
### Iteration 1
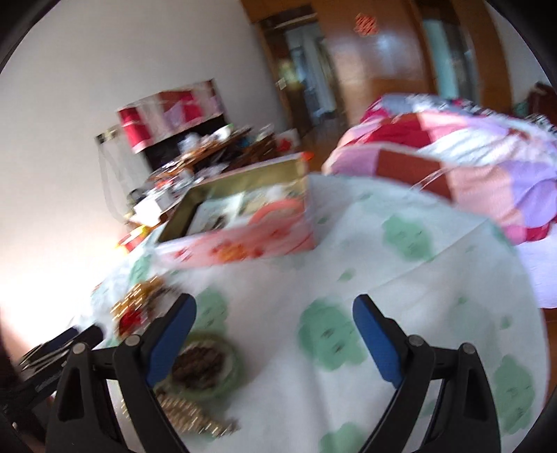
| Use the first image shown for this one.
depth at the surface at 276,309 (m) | 0.18 |

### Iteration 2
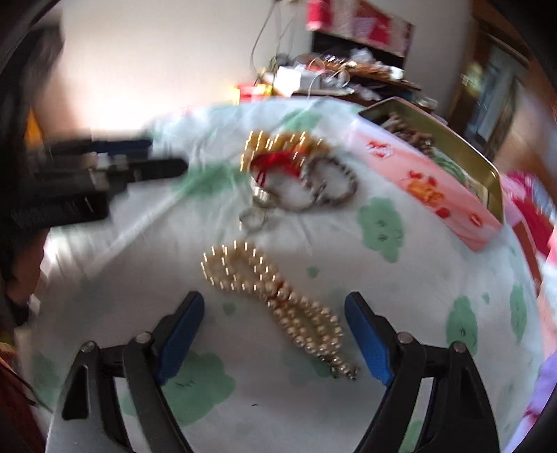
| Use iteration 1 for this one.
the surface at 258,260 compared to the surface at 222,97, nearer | surface at 258,260 |
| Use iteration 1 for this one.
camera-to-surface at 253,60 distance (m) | 2.09 |
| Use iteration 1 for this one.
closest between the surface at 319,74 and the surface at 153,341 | surface at 153,341 |
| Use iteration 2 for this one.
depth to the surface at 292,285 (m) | 0.13 |
